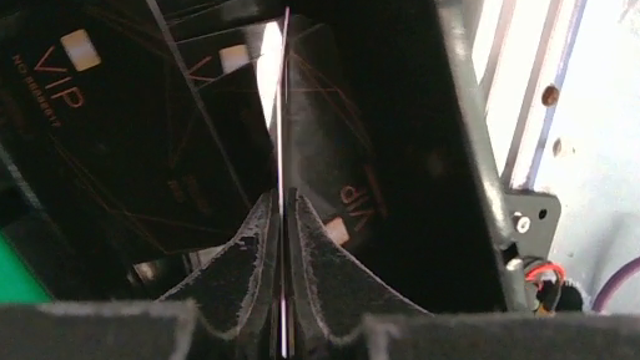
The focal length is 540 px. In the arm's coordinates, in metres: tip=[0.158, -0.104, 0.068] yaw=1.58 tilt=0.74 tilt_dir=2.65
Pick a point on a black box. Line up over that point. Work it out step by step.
Black box: pixel (436, 36)
Where the gripper would land: (248, 179)
Gap right in the picture ~ 0.035 m
Gap up in the picture ~ 0.047 m
Picture right, in the arm's axes = (cos(yaw), sin(yaw)) = (cos(1.58), sin(1.58)) = (-0.009, 1.000)
Picture up, in the arm's axes = (-sin(yaw), cos(yaw)) = (-1.000, -0.009)
Move = gap right * picture right + gap up * picture up = 0.035 * (-0.009, 1.000) + 0.047 * (-1.000, -0.009) = (-0.047, 0.035) m
New position = tip + move = (0.158, -0.104) + (-0.047, 0.035) = (0.111, -0.069) m
Length of the move = sqrt((-0.047)**2 + 0.035**2) = 0.059 m
Lined up before the move (within 0.02 m)? 0.059 >= 0.02, so no
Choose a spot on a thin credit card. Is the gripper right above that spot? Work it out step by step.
Thin credit card: pixel (281, 99)
Where the gripper would land: (248, 179)
Gap right in the picture ~ 0.012 m
Gap up in the picture ~ 0.025 m
Picture right, in the arm's axes = (cos(yaw), sin(yaw)) = (cos(1.58), sin(1.58)) = (-0.009, 1.000)
Picture up, in the arm's axes = (-sin(yaw), cos(yaw)) = (-1.000, -0.009)
Move = gap right * picture right + gap up * picture up = 0.012 * (-0.009, 1.000) + 0.025 * (-1.000, -0.009) = (-0.025, 0.012) m
New position = tip + move = (0.158, -0.104) + (-0.025, 0.012) = (0.133, -0.092) m
Length of the move = sqrt((-0.025)**2 + 0.012**2) = 0.028 m
Lined up (within 0.02 m)? 0.028 >= 0.02, so no
